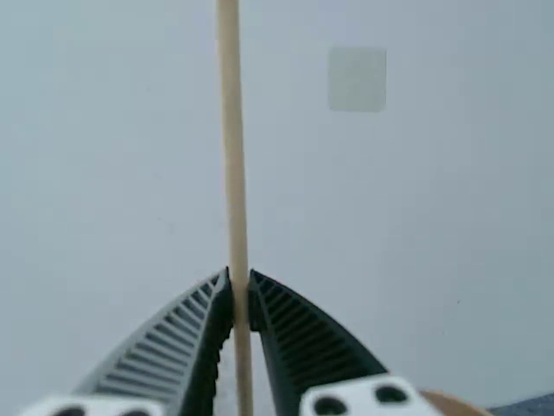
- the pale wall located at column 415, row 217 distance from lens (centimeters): 38.6
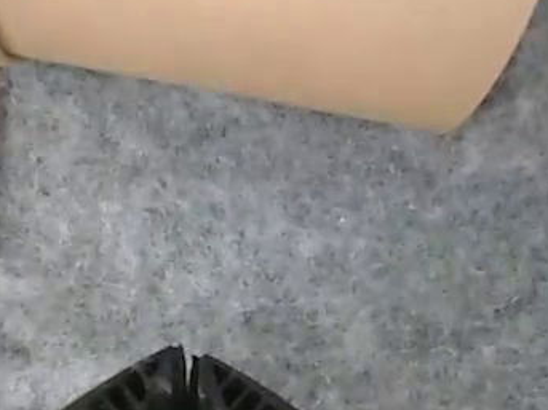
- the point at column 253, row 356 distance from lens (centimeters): 14.9
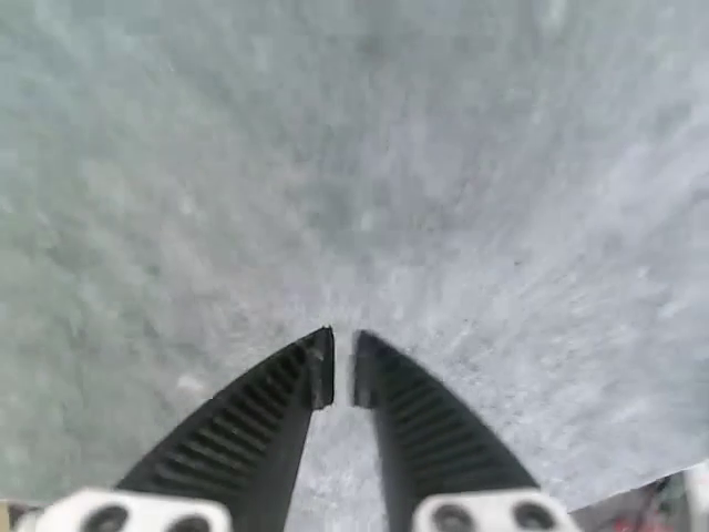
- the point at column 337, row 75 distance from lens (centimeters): 12.7
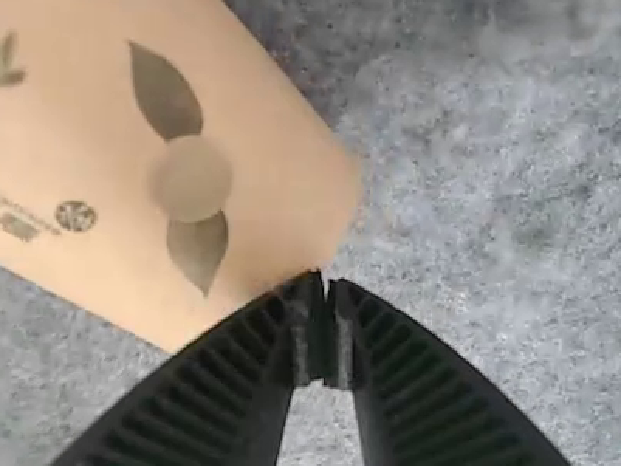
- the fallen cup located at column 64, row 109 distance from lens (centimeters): 10.6
